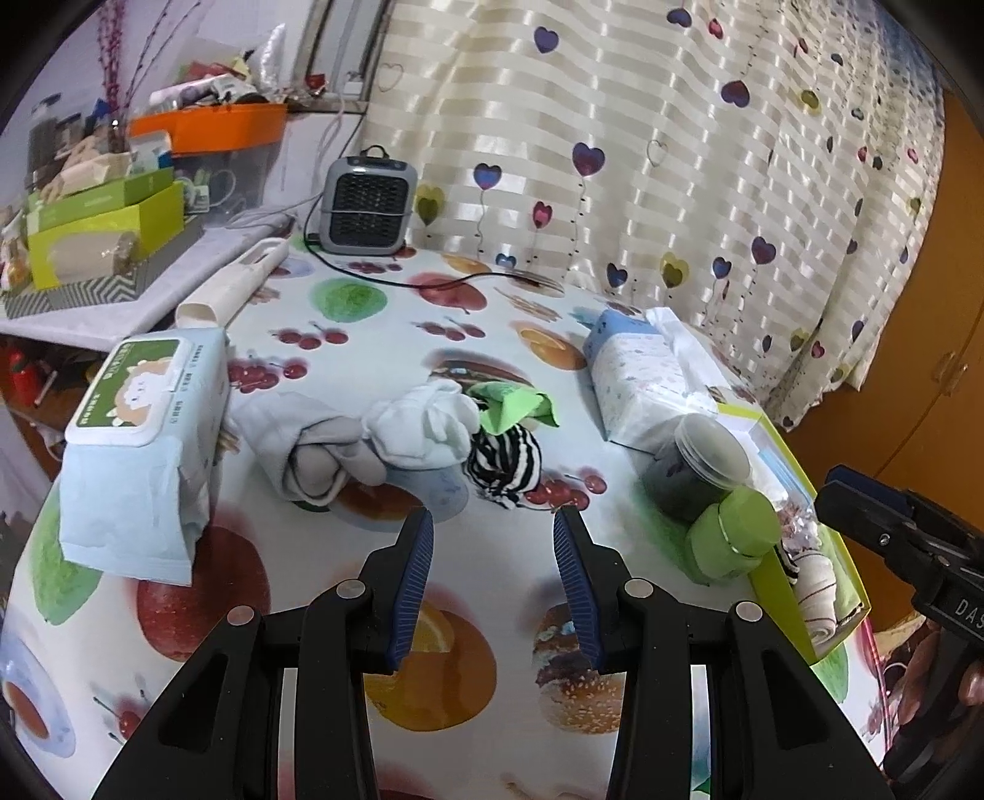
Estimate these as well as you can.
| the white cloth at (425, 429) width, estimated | 63 millimeters |
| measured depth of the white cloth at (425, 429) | 207 millimeters |
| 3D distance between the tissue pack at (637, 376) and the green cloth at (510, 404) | 130 millimeters |
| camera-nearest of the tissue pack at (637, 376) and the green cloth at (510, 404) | the green cloth |
